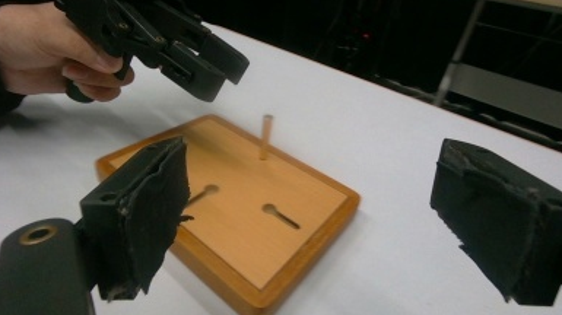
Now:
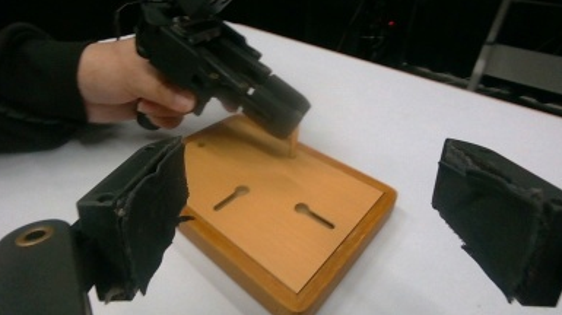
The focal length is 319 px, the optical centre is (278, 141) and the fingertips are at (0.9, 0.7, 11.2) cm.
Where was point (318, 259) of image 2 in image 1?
[282, 258]
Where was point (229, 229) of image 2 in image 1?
[197, 227]
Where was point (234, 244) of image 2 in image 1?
[201, 241]
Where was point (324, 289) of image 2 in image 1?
[287, 286]
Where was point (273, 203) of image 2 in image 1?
[242, 203]
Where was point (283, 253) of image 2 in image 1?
[249, 251]
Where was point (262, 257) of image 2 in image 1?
[227, 254]
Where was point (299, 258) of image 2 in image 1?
[265, 256]
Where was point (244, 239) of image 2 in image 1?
[211, 237]
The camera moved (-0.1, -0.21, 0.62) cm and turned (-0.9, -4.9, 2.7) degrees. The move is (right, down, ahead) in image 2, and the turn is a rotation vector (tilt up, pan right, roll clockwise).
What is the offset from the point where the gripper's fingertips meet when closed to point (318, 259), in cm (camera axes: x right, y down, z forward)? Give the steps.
Same point in image 1: (282, 258)
Lens distortion: small
Without the rotation = (282, 258) rotated by (0.9, 4.9, -2.7) degrees = (315, 252)
Parallax in y = 252 - 259 = -7 px, too small to triangulate
Depth by eye ≈ 18.1 cm
Right of the camera = (x - centre x) * depth / focal length = (318 - 278) * 18.1 / 319 = 2.3 cm
Down from the camera = (y - centre y) * depth / focal length = (259 - 141) * 18.1 / 319 = 6.7 cm
From the fingertips = (right, down, depth) - fingertips = (2.3, 6.7, 18.1) - (0.9, 0.7, 11.2) = (1.4, 6.0, 6.9) cm
Between the fingers? no
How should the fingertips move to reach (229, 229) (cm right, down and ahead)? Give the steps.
Same point in image 1: (197, 227)
Lens distortion: small
Without the rotation = (197, 227) rotated by (0.9, 4.9, -2.7) degrees = (230, 223)
Parallax in y = 223 - 229 = -6 px, too small to triangulate
Depth by eye ≈ 19.8 cm
Right of the camera = (x - centre x) * depth / focal length = (229 - 278) * 19.8 / 319 = -3.0 cm
Down from the camera = (y - centre y) * depth / focal length = (229 - 141) * 19.8 / 319 = 5.5 cm
From the fingertips = (right, down, depth) - fingertips = (-3.0, 5.5, 19.8) - (0.9, 0.7, 11.2) = (-3.9, 4.8, 8.6) cm
Between the fingers? no
